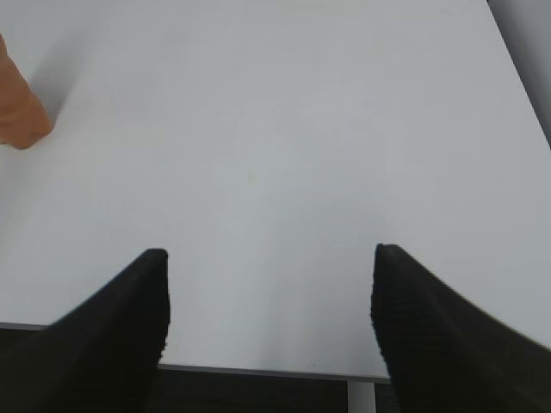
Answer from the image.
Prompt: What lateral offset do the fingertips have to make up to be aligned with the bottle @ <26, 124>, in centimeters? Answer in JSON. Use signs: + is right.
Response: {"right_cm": -23.0}

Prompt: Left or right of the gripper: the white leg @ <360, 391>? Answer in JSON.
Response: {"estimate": "right"}

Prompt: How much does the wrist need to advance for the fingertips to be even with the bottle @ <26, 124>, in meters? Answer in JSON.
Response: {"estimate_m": 0.302}

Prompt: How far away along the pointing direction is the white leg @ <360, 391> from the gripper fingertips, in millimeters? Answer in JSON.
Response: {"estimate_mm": 142}

